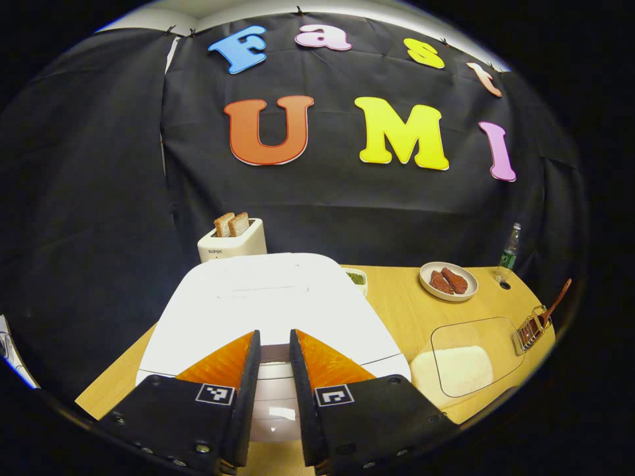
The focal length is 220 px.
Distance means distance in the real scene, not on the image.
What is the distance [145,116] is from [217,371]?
0.837 metres

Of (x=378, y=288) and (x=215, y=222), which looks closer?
(x=215, y=222)

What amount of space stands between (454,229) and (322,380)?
781mm

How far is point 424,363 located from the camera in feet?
0.746

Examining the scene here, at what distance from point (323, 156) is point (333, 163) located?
4.0 cm

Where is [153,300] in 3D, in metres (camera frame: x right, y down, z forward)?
(-0.586, 0.262, 0.563)

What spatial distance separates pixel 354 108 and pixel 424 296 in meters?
0.652

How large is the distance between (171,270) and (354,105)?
922 millimetres

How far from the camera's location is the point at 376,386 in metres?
0.069

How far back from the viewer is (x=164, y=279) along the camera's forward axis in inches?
23.96

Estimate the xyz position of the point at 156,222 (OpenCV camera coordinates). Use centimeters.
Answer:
(-54.2, -6.5, 56.5)

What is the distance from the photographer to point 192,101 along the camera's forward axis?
19.58 inches

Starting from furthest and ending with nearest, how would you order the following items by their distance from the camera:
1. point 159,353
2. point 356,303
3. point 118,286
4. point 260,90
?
point 260,90
point 118,286
point 356,303
point 159,353

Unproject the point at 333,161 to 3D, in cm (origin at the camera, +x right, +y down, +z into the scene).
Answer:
(5.7, -26.7, 61.6)

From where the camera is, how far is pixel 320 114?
565mm

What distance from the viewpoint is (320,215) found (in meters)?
0.669

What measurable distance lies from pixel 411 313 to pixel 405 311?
0.050ft

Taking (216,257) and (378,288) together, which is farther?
(378,288)

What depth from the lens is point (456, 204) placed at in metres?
0.625

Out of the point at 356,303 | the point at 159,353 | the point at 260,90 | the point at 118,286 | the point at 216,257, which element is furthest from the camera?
the point at 260,90

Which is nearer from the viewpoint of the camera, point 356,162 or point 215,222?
point 215,222

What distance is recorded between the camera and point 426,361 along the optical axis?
8.92 inches

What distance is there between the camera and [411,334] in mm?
347
